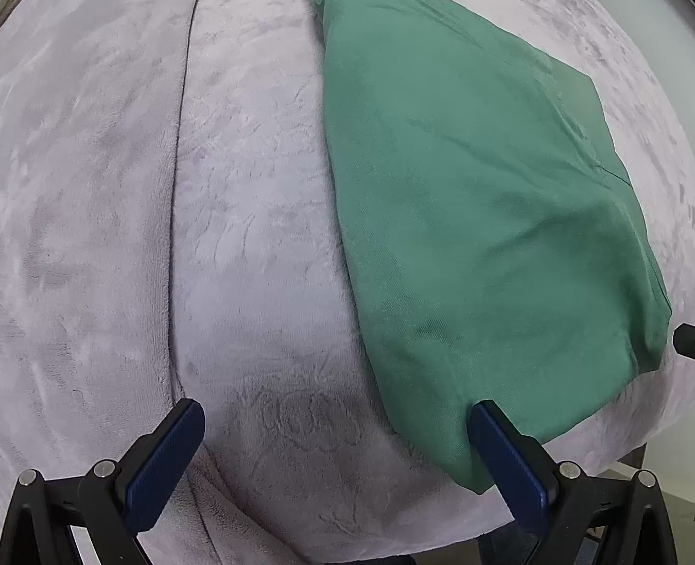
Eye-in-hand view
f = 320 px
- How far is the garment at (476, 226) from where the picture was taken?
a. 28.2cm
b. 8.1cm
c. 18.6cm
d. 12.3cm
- d
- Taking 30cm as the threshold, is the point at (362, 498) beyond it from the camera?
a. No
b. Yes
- a
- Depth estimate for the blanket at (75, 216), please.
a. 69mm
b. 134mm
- b
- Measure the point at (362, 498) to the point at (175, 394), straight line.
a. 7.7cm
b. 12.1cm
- b
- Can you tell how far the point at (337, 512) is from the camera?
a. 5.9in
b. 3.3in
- a
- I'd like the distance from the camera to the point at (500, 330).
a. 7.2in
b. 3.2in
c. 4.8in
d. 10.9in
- c
